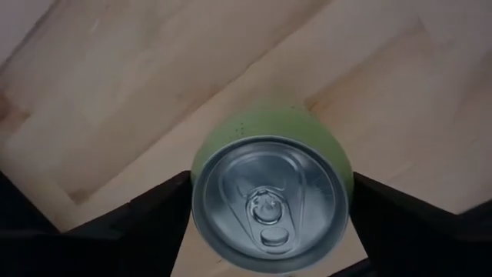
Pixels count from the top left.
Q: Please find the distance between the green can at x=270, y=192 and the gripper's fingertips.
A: 0.017 m
